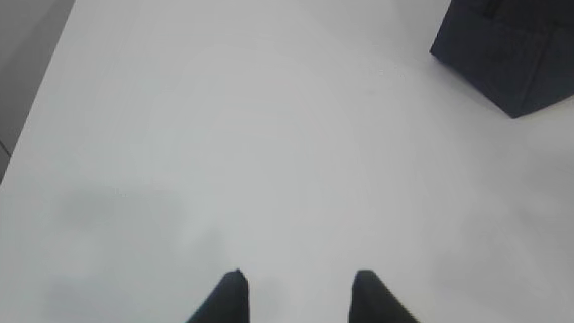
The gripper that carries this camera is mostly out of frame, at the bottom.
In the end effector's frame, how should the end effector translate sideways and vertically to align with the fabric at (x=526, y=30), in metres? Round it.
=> right 0.20 / up 0.04
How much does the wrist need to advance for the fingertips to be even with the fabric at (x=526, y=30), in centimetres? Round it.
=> 35
